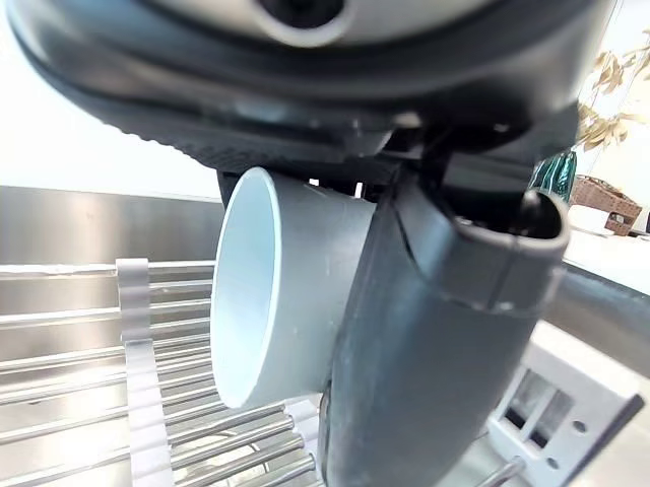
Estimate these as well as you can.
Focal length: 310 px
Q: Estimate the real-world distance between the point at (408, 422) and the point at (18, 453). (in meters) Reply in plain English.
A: Estimated: 0.229 meters.
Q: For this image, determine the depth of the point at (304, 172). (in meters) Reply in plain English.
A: The camera is 0.085 meters from the point at (304, 172).
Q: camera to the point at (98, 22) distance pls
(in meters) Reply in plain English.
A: 0.040 meters from the camera.
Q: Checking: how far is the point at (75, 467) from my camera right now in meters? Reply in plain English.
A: Approximately 0.154 meters.
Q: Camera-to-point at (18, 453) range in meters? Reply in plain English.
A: Looks like 0.166 meters.
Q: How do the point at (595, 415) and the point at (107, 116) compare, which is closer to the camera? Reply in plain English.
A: The point at (107, 116).
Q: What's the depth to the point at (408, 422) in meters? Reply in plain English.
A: Maybe 0.069 meters.
